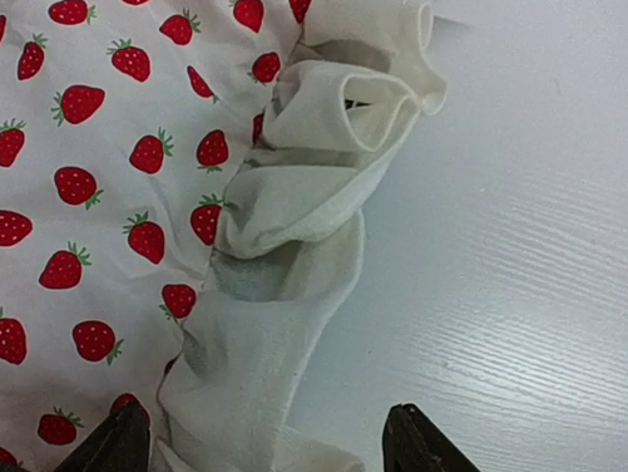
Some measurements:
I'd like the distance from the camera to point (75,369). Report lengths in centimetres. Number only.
14.2
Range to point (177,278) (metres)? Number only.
0.164
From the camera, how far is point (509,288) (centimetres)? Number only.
24.8
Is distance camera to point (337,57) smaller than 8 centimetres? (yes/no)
no
